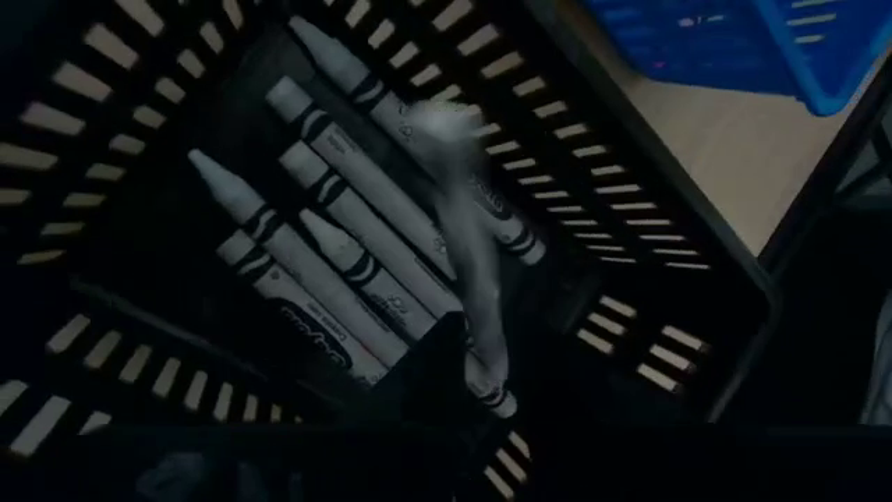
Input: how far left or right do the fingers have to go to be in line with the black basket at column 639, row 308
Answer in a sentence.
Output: For the fingers to line up with the black basket at column 639, row 308, the hand should shift 49 mm to the right.
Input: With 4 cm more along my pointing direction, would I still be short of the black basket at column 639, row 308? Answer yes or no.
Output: No
